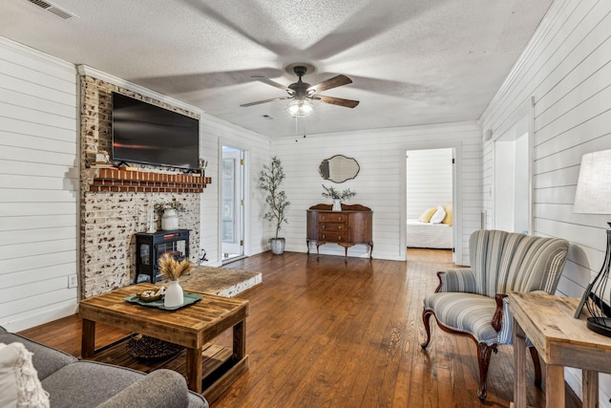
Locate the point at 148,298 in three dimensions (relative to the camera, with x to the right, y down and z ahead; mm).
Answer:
(-1073, 646, 2059)

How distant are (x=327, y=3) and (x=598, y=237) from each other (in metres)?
2.20

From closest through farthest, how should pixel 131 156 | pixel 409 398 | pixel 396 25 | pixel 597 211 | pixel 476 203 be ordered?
pixel 597 211
pixel 409 398
pixel 396 25
pixel 131 156
pixel 476 203

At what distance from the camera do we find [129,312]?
1.94 meters

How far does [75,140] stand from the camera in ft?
10.5

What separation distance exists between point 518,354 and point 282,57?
2933mm

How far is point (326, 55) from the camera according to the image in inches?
114

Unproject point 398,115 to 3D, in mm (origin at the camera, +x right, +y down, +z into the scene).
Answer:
(1513, -1443, 4898)

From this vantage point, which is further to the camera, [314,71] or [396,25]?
[314,71]

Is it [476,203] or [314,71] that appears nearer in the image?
[314,71]

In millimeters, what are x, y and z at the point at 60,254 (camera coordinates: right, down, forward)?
(-2490, 514, 3064)

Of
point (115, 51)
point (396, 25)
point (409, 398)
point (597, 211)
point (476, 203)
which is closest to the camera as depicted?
point (597, 211)

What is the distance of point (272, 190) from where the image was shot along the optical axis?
21.8 ft

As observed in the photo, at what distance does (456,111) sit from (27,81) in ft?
17.3

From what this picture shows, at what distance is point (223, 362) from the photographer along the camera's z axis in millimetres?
2119

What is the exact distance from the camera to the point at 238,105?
4.44 metres

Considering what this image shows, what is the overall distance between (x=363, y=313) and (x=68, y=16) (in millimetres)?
3652

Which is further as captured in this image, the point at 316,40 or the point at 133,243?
the point at 133,243

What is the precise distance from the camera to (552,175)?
7.39 feet

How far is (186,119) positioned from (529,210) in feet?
14.1

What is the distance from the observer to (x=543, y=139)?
2.43 meters

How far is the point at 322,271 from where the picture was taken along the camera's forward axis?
4938mm

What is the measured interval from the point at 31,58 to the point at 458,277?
4.35 metres
